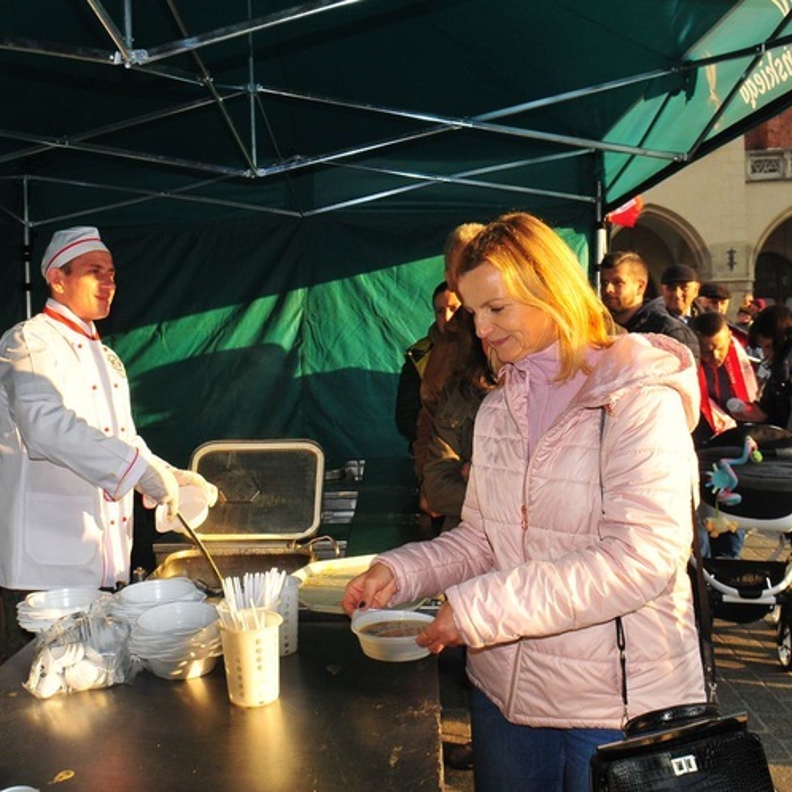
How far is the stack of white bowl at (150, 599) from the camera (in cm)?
203.7
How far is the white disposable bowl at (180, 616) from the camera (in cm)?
190.1
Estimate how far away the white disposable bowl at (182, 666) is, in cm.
183.7
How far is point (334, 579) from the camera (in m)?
2.521
